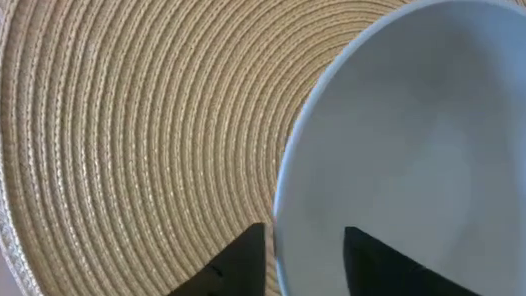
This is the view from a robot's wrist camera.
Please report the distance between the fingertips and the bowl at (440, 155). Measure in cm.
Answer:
13.0
